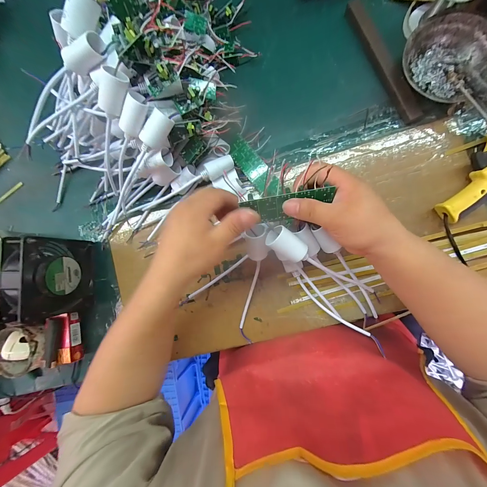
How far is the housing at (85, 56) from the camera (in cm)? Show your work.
Edge pixels: (65, 68), (103, 41)
Physical size ≈ 5.1 cm
Size in the image = √((103 − 65)² + (68 − 41)²) = 47 px
Focal length ≈ 220 px
Distance = focal length × physical size ÷ size in the image = 220 × 5.1 ÷ 47 = 23.9 cm
